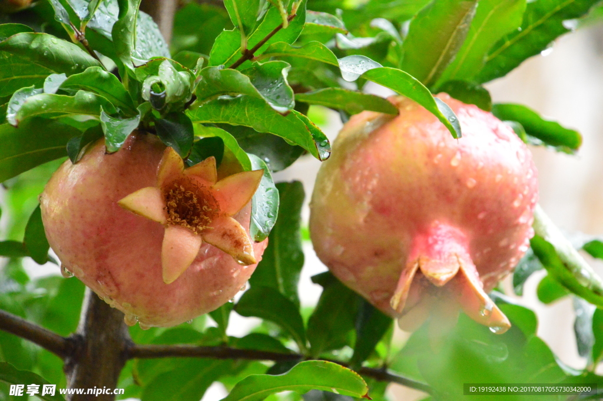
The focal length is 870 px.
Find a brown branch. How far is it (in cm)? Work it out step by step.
Position in the image: (258, 356)
Edges: (132, 347), (429, 387)
Size in the image = sqrt((429 - 132)^2 + (387 - 347)^2) = 300 px
True size ≈ 14.6 cm
Depth = focal length * true size / size in the image = 870 * 14.6 / 300 = 42.3 cm
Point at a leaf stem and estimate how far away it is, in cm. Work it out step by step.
Position in the image: (259, 44)
Edges: (231, 68), (296, 13)
Size in the image = sqrt((296 - 231)^2 + (68 - 13)^2) = 85 px
True size ≈ 3.2 cm
Depth = focal length * true size / size in the image = 870 * 3.2 / 85 = 32.8 cm
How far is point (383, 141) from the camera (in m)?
0.36
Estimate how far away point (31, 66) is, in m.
0.33
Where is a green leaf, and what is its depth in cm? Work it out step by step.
Position in the image: (260, 121)
Edges: (189, 110), (328, 143)
Size in the image = sqrt((328 - 189)^2 + (143 - 110)^2) = 143 px
True size ≈ 5.1 cm
Depth = focal length * true size / size in the image = 870 * 5.1 / 143 = 31.0 cm
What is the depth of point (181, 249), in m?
0.29
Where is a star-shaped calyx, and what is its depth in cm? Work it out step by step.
Position in the image: (196, 210)
Edges: (128, 195), (248, 234)
Size in the image = sqrt((248 - 128)^2 + (234 - 195)^2) = 126 px
True size ≈ 4.3 cm
Depth = focal length * true size / size in the image = 870 * 4.3 / 126 = 29.7 cm
